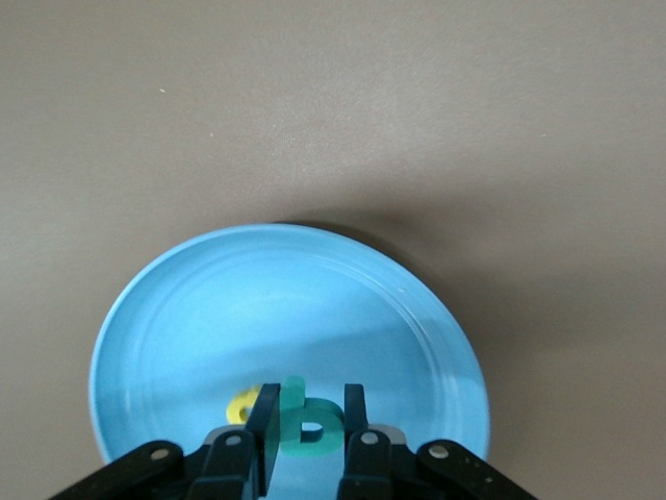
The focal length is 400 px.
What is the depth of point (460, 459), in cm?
10.6
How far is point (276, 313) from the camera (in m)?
0.204
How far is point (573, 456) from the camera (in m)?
0.210
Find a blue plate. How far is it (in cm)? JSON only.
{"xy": [246, 306], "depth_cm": 20.5}
